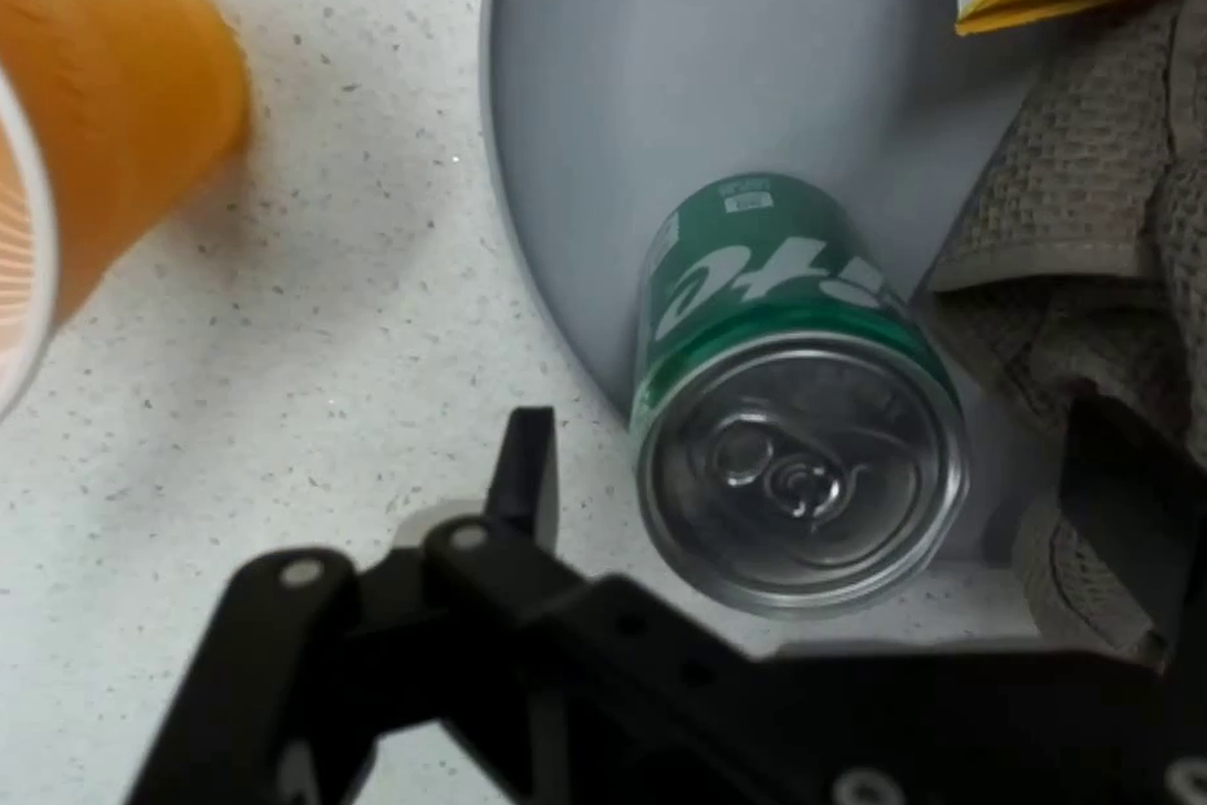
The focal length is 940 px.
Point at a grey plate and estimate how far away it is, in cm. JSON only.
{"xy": [719, 40], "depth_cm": 22.7}
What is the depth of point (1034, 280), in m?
0.24
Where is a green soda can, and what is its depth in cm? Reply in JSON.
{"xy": [794, 405], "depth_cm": 15.1}
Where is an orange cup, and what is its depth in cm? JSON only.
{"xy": [23, 62], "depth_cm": 12.3}
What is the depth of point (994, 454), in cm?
27.0
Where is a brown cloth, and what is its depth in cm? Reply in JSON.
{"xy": [1197, 263], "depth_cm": 18.6}
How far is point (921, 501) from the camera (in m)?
0.16
